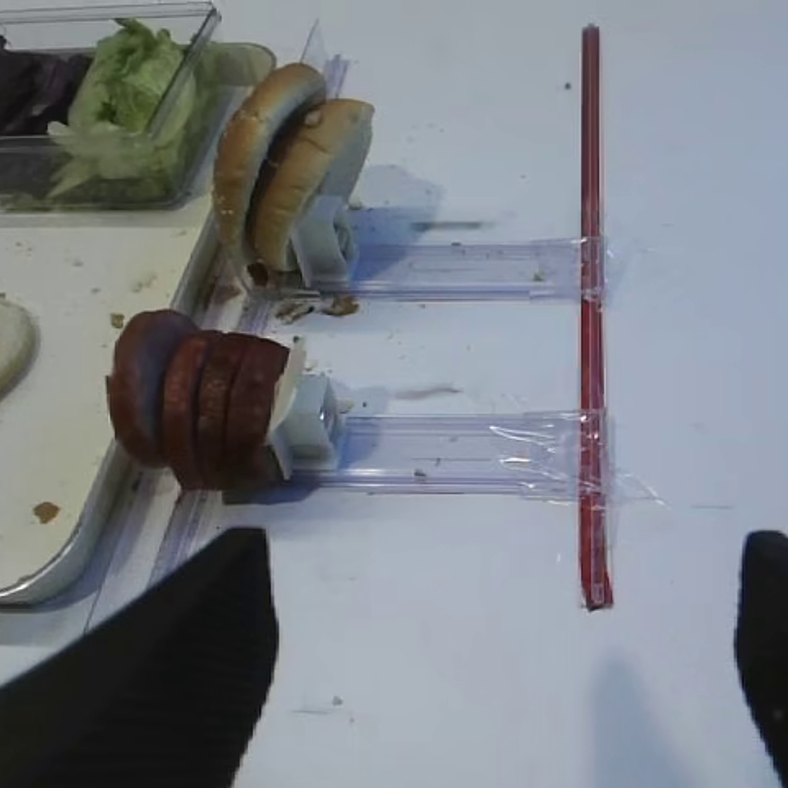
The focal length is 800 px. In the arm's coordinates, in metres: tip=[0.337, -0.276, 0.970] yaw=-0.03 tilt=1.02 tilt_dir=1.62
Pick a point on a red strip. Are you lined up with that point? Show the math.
Red strip: pixel (591, 312)
Spot straight below the gripper: (559, 784)
Gap right in the image ≈ 0.020 m
Gap up in the image ≈ 0.189 m
Image right, in the arm's axes = (cos(yaw), sin(yaw)) = (cos(-0.03), sin(-0.03)) = (1.000, -0.030)
Image up, in the arm's axes = (-sin(yaw), cos(yaw)) = (0.030, 1.000)
Move = gap right * image right + gap up * image up = 0.020 * (1.000, -0.030) + 0.189 * (0.030, 1.000) = (0.026, 0.188) m
Goal = tip + move = (0.337, -0.276) + (0.026, 0.188) = (0.363, -0.088) m
Length of the move = sqrt(0.026^2 + 0.188^2) = 0.190 m
Lined up (within 0.02 m)? 0.190 >= 0.02, so no
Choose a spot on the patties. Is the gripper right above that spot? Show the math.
Patties: pixel (192, 404)
Spot straight below the gripper: (559, 784)
Gap right in the image ≈ -0.117 m
Gap up in the image ≈ 0.108 m
Image right, in the arm's axes = (cos(yaw), sin(yaw)) = (cos(-0.03), sin(-0.03)) = (1.000, -0.030)
Image up, in the arm's axes = (-sin(yaw), cos(yaw)) = (0.030, 1.000)
Move = gap right * image right + gap up * image up = -0.117 * (1.000, -0.030) + 0.108 * (0.030, 1.000) = (-0.114, 0.112) m
Goal = tip + move = (0.337, -0.276) + (-0.114, 0.112) = (0.223, -0.164) m
Length of the move = sqrt((-0.114)^2 + 0.112^2) = 0.160 m
Lined up (within 0.02 m)? 0.160 >= 0.02, so no
